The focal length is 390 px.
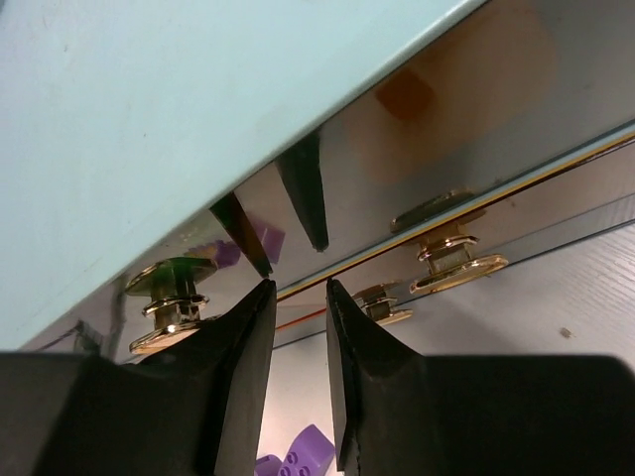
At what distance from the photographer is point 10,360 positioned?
0.110 ft

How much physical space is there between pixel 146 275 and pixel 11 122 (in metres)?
0.16

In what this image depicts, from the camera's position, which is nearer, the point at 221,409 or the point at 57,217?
the point at 221,409

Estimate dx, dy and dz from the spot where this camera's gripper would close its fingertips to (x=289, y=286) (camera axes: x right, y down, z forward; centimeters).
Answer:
(-0.6, 0.1, 1.5)

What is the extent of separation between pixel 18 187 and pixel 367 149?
7.17 inches

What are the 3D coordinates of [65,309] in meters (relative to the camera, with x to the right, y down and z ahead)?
(-0.080, 0.021, 0.122)

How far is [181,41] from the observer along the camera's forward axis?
9.7cm

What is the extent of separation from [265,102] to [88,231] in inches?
3.29

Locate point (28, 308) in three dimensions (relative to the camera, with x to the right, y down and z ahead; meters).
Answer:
(-0.115, 0.026, 0.153)

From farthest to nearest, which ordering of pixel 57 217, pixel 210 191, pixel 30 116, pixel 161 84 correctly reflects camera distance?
pixel 30 116 > pixel 57 217 > pixel 161 84 > pixel 210 191

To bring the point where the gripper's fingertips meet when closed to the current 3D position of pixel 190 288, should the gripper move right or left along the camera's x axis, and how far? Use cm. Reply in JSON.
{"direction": "left", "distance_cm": 3.7}

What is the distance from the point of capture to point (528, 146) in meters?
0.09

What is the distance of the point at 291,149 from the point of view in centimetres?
7.0

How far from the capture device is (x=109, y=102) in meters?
0.12

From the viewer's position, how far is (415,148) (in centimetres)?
8.1

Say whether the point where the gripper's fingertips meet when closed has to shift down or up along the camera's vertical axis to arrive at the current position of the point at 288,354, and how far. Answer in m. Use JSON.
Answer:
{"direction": "down", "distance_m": 0.089}

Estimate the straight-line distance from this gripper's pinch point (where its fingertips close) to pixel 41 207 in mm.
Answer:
110

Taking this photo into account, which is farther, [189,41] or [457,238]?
[457,238]

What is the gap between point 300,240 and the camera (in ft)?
0.38

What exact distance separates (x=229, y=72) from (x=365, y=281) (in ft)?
0.40

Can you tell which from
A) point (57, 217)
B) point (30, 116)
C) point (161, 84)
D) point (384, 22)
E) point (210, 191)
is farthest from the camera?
point (30, 116)

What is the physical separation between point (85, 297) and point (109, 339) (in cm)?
5.9

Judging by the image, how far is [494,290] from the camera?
26.1cm

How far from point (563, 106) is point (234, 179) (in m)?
0.07

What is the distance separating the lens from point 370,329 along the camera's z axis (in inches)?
3.73

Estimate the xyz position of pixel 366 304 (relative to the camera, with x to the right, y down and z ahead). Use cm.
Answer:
(3.2, 4.0, 25.2)

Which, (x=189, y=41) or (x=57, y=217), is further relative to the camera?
(x=57, y=217)
